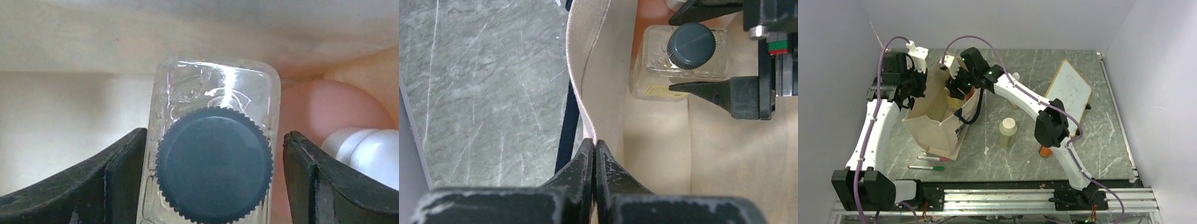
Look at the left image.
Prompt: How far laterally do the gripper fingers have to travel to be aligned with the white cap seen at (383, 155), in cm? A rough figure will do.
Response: 5 centimeters right

